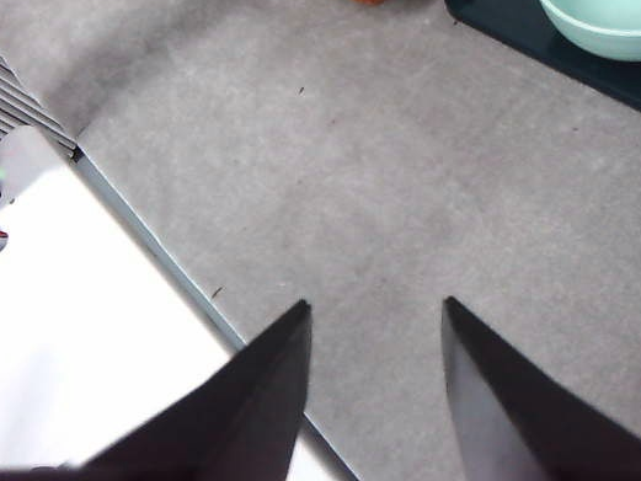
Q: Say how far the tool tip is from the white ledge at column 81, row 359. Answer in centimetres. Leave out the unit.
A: 34.7
